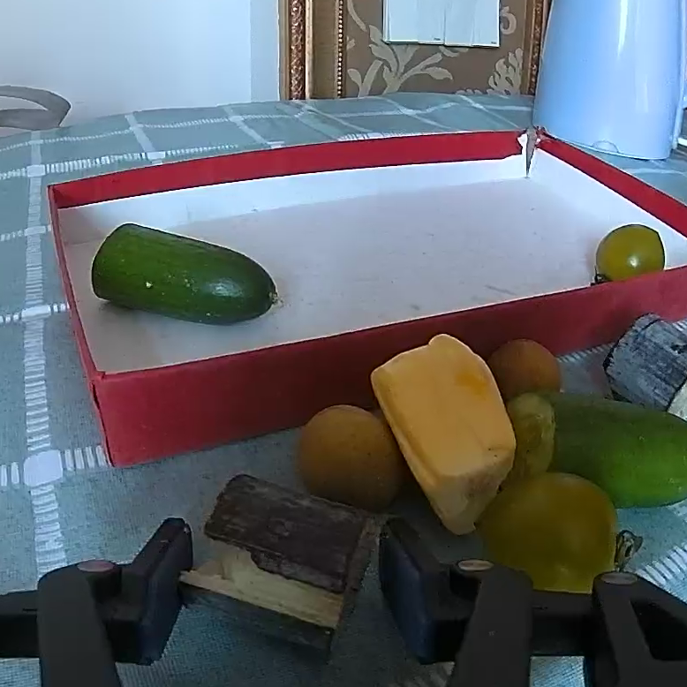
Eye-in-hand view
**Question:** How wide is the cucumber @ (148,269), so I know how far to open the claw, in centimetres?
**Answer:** Around 3.1 centimetres

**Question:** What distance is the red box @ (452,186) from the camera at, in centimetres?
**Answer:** Around 39.8 centimetres

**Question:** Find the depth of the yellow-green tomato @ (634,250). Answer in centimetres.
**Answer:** Around 27.3 centimetres

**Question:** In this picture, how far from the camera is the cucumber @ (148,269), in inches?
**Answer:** Around 9.7 inches

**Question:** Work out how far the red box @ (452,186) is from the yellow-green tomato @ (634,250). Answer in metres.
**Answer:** Around 0.150 metres

